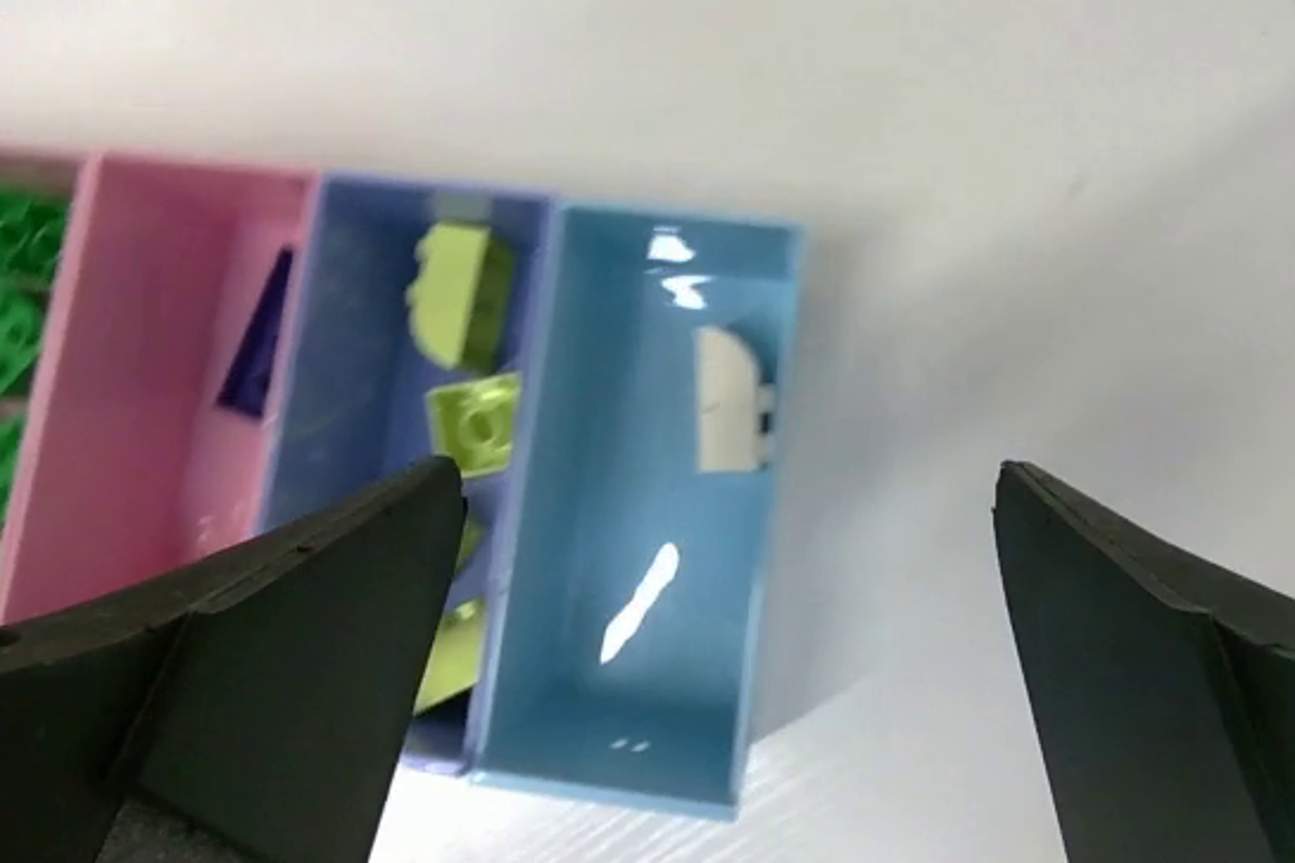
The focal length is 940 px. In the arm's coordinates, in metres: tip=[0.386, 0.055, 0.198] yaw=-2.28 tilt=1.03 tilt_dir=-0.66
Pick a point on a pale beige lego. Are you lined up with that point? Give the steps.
Pale beige lego: pixel (733, 398)
Spot straight below the gripper: (797, 502)
Error right in the image ≈ -0.019 m
Error up in the image ≈ 0.033 m
Image right, in the arm's axes = (cos(yaw), sin(yaw)) = (cos(-2.28), sin(-2.28)) = (-0.651, -0.759)
Image up, in the arm's axes = (-sin(yaw), cos(yaw)) = (0.759, -0.651)
Move = error right · image right + error up · image up = -0.019 · (-0.651, -0.759) + 0.033 · (0.759, -0.651) = (0.037, -0.007) m
New position = tip + move = (0.386, 0.055) + (0.037, -0.007) = (0.423, 0.048) m
Length of the move = √(0.037² + (-0.007)²) = 0.038 m
Lined up (within 0.02 m)? 0.038 ≥ 0.02, so no
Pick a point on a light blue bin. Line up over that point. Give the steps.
Light blue bin: pixel (633, 742)
Spot straight below the gripper: (797, 502)
Error right in the image ≈ -0.050 m
Error up in the image ≈ -0.076 m
Image right, in the arm's axes = (cos(yaw), sin(yaw)) = (cos(-2.28), sin(-2.28)) = (-0.651, -0.759)
Image up, in the arm's axes = (-sin(yaw), cos(yaw)) = (0.759, -0.651)
Move = error right · image right + error up · image up = -0.050 · (-0.651, -0.759) + (-0.076) · (0.759, -0.651) = (-0.025, 0.087) m
New position = tip + move = (0.386, 0.055) + (-0.025, 0.087) = (0.361, 0.142) m
Length of the move = √((-0.025)² + 0.087²) = 0.091 m
Lined up to begin with (within 0.02 m)? 0.091 ≥ 0.02, so no
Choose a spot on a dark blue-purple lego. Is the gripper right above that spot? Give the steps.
Dark blue-purple lego: pixel (257, 338)
Spot straight below the gripper: (797, 502)
Error right in the image ≈ -0.195 m
Error up in the image ≈ 0.058 m
Image right, in the arm's axes = (cos(yaw), sin(yaw)) = (cos(-2.28), sin(-2.28)) = (-0.651, -0.759)
Image up, in the arm's axes = (-sin(yaw), cos(yaw)) = (0.759, -0.651)
Move = error right · image right + error up · image up = -0.195 · (-0.651, -0.759) + 0.058 · (0.759, -0.651) = (0.171, 0.110) m
New position = tip + move = (0.386, 0.055) + (0.171, 0.110) = (0.557, 0.165) m
Length of the move = √(0.171² + 0.110²) = 0.203 m
Lined up (within 0.02 m)? 0.203 ≥ 0.02, so no
